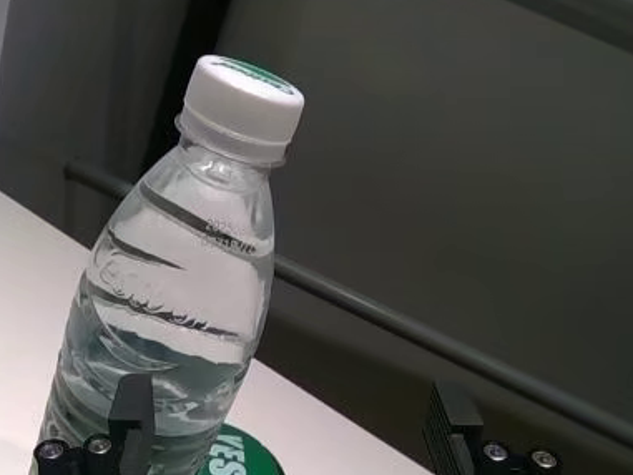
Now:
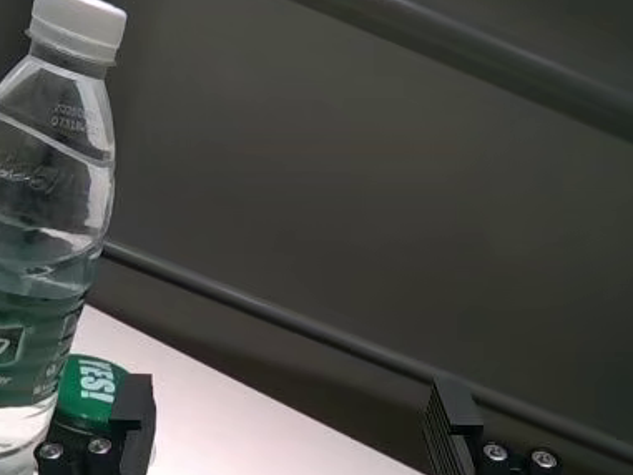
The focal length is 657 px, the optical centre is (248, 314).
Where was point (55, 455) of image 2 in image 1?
on the gripper
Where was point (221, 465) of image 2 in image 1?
out of view
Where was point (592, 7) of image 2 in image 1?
out of view
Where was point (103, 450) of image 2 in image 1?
on the gripper
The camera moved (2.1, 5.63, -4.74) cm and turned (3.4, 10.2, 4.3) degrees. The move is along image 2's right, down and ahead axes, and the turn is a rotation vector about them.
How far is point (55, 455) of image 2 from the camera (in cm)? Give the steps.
Match in image 1: it moves with the camera, so can't triangulate
Depth: about 14.3 cm
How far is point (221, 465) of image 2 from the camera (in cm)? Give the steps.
Match in image 1: out of view, so can't triangulate
Depth: about 40.0 cm
